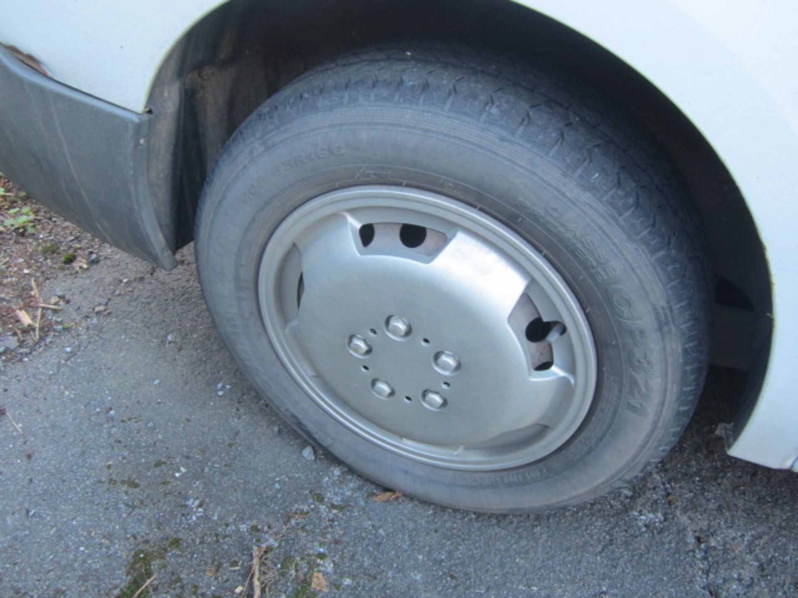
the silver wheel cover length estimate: 0.4 m.
